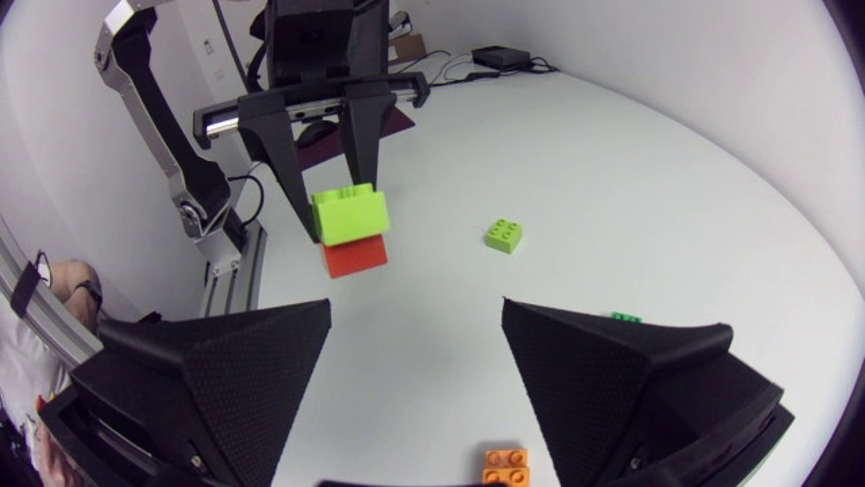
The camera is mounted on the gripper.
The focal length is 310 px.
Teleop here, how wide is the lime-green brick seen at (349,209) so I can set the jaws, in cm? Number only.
3.3
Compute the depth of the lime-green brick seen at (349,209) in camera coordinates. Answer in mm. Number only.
135
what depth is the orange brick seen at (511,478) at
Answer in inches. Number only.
5.6
